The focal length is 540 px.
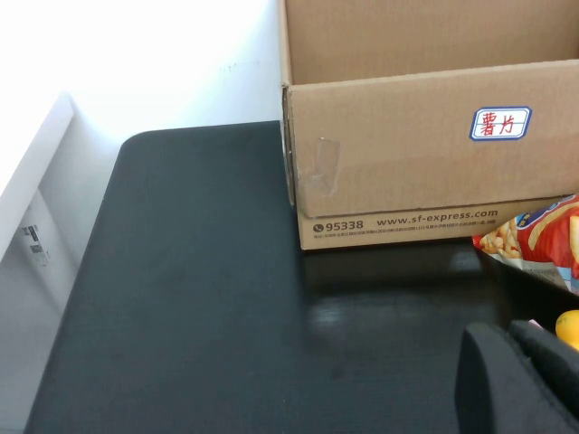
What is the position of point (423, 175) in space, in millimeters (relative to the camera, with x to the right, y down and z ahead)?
(99, -35, 392)

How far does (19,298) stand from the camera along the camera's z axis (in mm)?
650

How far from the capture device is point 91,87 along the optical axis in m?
0.58

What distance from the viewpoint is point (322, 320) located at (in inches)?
15.36

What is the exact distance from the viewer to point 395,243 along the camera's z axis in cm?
44.5

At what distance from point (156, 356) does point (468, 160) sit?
0.26m

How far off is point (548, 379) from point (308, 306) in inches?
12.38

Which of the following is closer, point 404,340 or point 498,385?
point 498,385

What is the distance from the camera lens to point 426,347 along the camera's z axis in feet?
1.20

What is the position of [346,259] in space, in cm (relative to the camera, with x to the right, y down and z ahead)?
(4.8, 2.8, 43.6)

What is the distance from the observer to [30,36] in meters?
0.55

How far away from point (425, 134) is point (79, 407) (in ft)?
0.95

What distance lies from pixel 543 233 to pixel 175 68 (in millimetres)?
393

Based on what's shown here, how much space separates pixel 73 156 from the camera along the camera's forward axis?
0.64 metres

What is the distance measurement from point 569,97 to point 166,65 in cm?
38.5

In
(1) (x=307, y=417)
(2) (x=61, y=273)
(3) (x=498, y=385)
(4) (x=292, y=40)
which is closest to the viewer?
(3) (x=498, y=385)

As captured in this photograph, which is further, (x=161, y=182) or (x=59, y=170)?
(x=59, y=170)

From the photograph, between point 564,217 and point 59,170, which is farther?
point 59,170

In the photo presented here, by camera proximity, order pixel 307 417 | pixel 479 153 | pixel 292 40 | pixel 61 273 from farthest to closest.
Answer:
pixel 61 273 → pixel 292 40 → pixel 479 153 → pixel 307 417

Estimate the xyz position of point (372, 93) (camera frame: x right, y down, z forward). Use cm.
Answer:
(5.4, -8.3, 34.7)

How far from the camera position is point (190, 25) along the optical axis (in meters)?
0.55

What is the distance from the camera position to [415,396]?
0.34m

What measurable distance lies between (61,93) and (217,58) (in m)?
0.17
